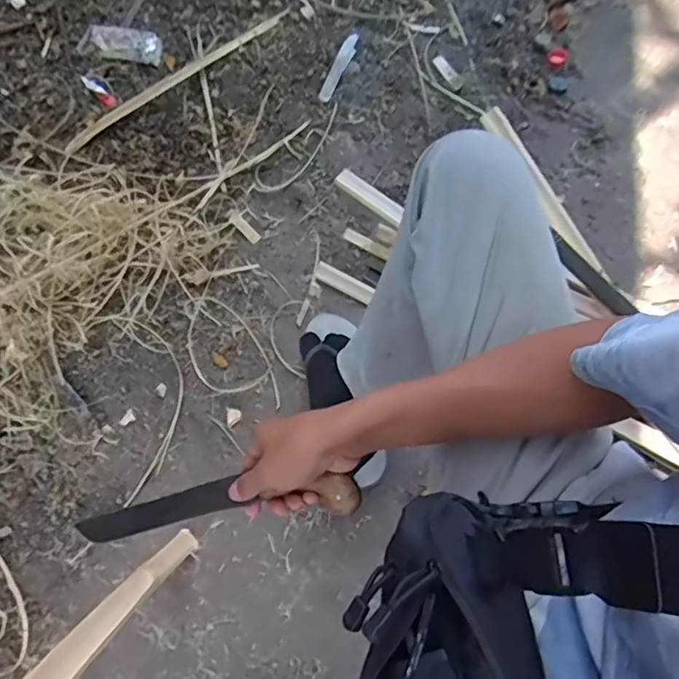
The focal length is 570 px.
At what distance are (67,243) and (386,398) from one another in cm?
58.1

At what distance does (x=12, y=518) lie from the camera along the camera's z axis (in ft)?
2.52

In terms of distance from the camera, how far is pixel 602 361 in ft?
1.18

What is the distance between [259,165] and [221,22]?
0.30 m

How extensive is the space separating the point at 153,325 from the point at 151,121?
359 millimetres

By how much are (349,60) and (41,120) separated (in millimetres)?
524

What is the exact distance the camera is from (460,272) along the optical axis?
532mm

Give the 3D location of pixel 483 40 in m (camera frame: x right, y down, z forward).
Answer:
(0.264, -0.549, 1.043)

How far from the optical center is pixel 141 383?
85.0 centimetres

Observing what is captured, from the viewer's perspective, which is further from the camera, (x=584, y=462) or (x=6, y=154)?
(x=6, y=154)

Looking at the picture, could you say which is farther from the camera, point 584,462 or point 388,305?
point 388,305

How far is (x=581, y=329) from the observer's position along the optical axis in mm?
425

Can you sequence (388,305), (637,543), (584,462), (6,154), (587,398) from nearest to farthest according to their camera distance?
(637,543)
(587,398)
(584,462)
(388,305)
(6,154)

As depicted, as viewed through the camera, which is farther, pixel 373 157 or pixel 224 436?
pixel 373 157

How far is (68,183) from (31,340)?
0.862 ft

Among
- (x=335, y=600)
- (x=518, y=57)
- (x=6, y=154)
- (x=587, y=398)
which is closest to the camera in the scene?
(x=587, y=398)

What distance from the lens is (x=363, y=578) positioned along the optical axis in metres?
0.78

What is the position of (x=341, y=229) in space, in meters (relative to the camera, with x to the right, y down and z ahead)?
(0.003, -0.178, 0.924)

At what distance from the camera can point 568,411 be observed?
1.407ft

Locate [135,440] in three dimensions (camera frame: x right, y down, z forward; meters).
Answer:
(-0.299, 0.148, 0.835)

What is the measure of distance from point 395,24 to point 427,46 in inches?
3.10

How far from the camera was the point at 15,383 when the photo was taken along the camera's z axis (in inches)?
30.98

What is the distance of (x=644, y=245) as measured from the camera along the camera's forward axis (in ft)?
2.93
